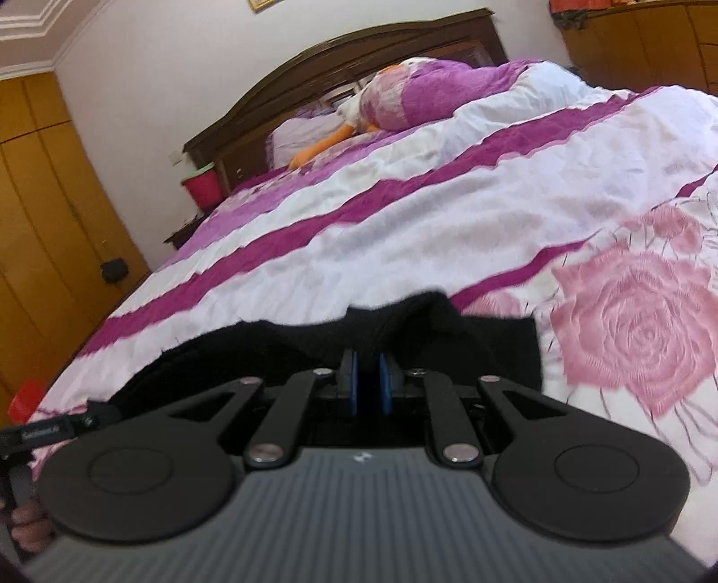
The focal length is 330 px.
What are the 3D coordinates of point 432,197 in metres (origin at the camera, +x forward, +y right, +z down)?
(0.335, 0.071, -0.082)

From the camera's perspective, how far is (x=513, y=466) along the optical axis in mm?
49

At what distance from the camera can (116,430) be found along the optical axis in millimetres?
51

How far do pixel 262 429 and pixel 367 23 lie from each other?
7.014ft

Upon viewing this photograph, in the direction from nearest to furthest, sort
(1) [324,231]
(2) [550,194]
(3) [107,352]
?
(2) [550,194] → (1) [324,231] → (3) [107,352]

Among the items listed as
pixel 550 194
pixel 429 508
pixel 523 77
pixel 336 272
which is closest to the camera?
pixel 429 508

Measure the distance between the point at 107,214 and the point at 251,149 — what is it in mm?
1410

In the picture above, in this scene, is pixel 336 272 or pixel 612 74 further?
pixel 612 74

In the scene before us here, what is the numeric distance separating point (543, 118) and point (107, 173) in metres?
2.870

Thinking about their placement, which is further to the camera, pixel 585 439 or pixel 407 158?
pixel 407 158

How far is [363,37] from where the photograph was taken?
1577 millimetres

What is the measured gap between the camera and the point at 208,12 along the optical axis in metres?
1.468

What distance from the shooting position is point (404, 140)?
60.5 cm

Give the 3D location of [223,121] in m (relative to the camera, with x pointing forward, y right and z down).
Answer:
(1.813, -0.888, -0.980)

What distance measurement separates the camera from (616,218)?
0.189 meters

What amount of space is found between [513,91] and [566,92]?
13.1 cm

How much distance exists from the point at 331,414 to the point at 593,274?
0.171 metres

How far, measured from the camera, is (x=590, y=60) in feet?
4.387

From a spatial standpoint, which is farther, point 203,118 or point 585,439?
point 203,118

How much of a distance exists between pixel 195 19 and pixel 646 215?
2.482 m

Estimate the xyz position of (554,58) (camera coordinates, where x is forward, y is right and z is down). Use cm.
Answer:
(156.2, 124.2, -142.6)

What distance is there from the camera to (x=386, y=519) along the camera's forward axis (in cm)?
4.0

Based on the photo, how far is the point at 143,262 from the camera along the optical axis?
2.317m
